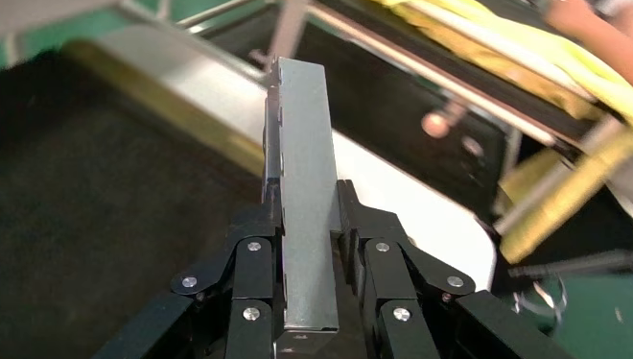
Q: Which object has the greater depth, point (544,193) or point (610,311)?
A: Point (610,311)
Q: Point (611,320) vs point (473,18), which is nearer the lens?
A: Point (473,18)
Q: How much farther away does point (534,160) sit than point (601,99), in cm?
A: 25.9 cm
